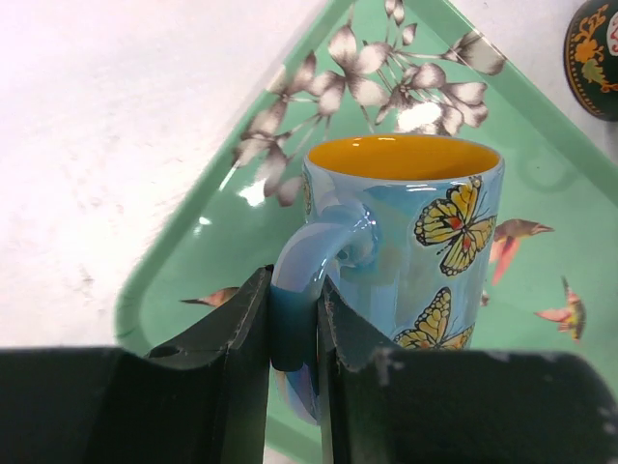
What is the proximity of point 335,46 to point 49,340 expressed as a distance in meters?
0.26

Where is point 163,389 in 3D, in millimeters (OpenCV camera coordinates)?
(-18, 19, 47)

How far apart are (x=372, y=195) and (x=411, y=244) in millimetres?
23

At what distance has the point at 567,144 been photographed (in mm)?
290

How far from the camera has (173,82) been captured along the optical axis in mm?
232

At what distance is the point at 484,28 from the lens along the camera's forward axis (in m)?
0.28

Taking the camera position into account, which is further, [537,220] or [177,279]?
[537,220]

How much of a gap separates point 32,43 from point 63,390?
257mm

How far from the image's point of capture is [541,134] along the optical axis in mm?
289

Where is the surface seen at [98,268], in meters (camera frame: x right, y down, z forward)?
(-0.127, 0.019, 0.230)

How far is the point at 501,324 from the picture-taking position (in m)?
0.29

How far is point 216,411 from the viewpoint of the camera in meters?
0.07

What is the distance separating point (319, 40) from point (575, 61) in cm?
20.0

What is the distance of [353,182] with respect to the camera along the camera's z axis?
0.453 ft

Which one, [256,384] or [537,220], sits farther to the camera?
[537,220]

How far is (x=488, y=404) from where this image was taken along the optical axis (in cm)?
3.1

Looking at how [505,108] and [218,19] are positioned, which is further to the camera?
[505,108]

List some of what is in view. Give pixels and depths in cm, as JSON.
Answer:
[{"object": "blue butterfly mug", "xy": [415, 242], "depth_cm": 13.8}]
